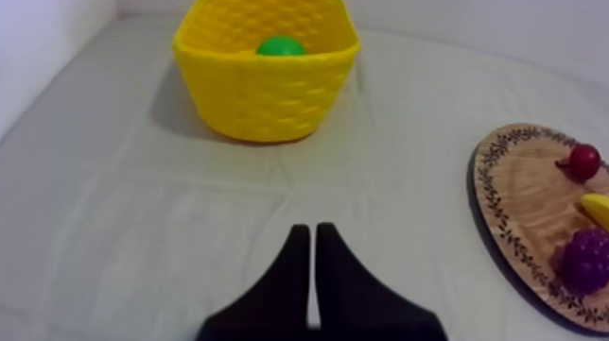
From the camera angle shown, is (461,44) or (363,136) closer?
(363,136)

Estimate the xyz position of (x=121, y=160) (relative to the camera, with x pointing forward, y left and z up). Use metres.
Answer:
(0.376, 0.206, 0.012)

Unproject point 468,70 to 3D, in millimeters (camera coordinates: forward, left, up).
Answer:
(606, -301, 184)

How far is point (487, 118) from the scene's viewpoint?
49.8 centimetres

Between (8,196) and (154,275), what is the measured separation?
0.22 m

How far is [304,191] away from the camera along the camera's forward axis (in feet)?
1.21

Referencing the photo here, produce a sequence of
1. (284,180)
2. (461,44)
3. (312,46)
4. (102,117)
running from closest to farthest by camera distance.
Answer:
(284,180) < (102,117) < (312,46) < (461,44)

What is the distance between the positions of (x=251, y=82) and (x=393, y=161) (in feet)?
0.61

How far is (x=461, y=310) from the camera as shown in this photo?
0.28 m

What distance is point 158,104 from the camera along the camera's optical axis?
1.482 feet

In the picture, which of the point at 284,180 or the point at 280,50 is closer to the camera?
the point at 284,180

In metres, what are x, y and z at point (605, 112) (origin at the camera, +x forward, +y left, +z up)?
(0.581, -0.648, 0.125)

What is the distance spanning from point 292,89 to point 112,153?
222 millimetres

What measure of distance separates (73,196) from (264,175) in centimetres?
21.1

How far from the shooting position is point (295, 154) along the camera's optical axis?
40.8cm

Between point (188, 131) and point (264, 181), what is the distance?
12.1cm

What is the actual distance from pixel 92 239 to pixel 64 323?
0.09 m

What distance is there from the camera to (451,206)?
1.217 ft

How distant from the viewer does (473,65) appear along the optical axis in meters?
0.62

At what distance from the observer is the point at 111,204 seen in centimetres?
33.2

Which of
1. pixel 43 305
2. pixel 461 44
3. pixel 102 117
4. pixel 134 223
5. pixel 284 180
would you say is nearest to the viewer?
pixel 43 305

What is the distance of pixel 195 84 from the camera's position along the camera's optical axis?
35.0cm

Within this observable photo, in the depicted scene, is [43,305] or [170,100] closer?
[43,305]
